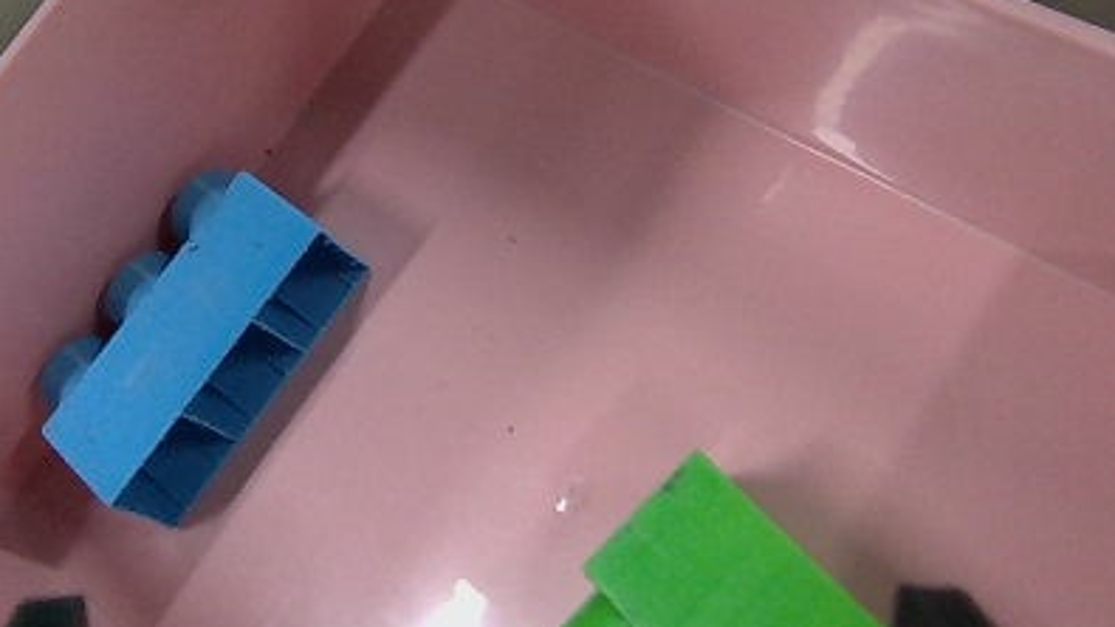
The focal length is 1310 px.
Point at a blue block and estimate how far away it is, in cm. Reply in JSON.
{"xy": [221, 320], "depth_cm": 36.7}
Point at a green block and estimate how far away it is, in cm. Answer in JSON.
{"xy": [709, 602], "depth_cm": 27.9}
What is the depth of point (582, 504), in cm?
33.6
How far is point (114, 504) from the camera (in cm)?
35.8
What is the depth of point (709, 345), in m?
0.339
